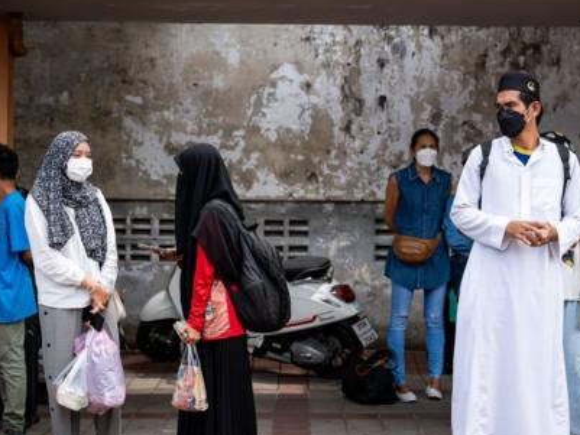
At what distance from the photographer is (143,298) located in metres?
13.1

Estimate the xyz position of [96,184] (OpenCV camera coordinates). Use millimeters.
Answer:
(-1806, -310, 13060)

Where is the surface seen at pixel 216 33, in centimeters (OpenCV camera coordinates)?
(-69, -172, 1308)

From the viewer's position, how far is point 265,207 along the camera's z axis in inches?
518

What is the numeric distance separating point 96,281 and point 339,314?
163 inches

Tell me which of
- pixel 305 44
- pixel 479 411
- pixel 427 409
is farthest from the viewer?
pixel 305 44

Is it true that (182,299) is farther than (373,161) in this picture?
No

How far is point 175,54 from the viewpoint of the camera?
515 inches

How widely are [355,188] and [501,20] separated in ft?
9.55

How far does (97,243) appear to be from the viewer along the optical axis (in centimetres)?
759

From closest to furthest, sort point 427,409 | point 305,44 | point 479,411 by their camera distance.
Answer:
point 479,411 < point 427,409 < point 305,44

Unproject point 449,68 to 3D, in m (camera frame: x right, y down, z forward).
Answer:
(1.50, -1.41, 13.11)

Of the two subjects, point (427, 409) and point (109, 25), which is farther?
point (109, 25)

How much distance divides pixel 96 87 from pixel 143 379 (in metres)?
3.07

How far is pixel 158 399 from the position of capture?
10.5 m

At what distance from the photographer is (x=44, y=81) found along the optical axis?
13073 mm

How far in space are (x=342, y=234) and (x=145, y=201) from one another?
188 cm

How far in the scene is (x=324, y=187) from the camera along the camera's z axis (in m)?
13.1

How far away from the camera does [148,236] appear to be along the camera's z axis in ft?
43.2

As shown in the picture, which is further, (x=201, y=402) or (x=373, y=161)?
(x=373, y=161)

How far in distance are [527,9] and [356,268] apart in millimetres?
3783

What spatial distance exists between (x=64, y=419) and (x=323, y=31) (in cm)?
641

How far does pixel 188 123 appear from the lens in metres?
13.1
